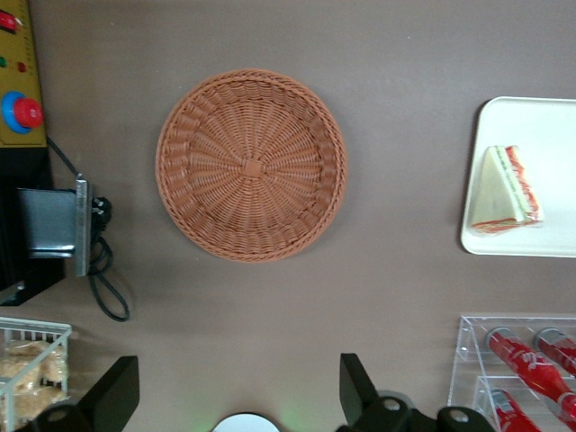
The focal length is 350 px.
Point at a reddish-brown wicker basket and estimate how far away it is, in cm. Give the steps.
Position in the image: (250, 157)
Endpoints: (251, 69), (251, 261)
Size in pixels = 261 − 69 = 192 px
Actual size ≈ 29.0 cm
Depth = focal length × actual size / size in pixels = 350 × 29.0 / 192 = 52.9 cm
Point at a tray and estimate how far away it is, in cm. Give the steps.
Position in the image: (536, 125)
Endpoints: (518, 255), (522, 97)
Size in pixels = √((522 − 518)² + (255 − 97)²) = 158 px
Actual size ≈ 27.1 cm
Depth = focal length × actual size / size in pixels = 350 × 27.1 / 158 = 60.0 cm
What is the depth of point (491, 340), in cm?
64.9
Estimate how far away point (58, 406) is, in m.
0.102
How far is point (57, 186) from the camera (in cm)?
59.2
